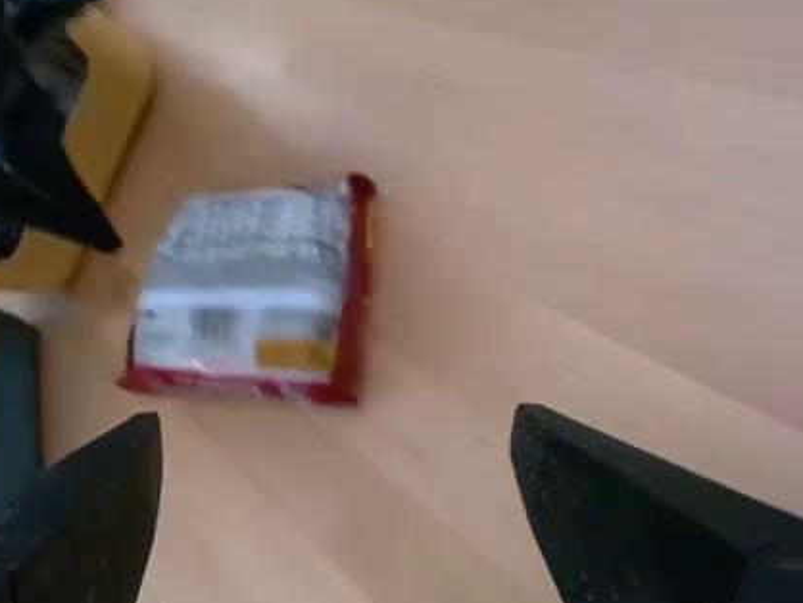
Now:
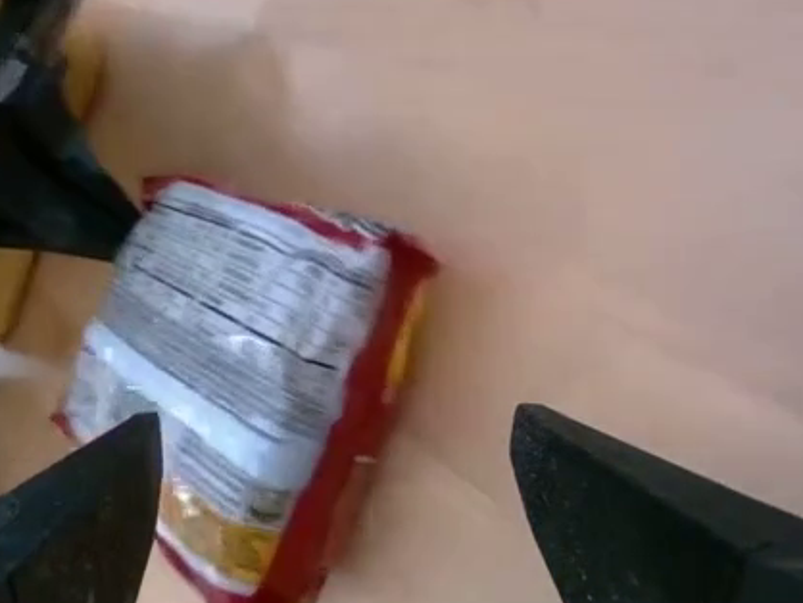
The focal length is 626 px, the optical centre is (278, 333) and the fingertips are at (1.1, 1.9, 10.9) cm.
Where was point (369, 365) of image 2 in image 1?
[355, 245]
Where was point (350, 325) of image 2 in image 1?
[341, 224]
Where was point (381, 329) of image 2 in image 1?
[356, 225]
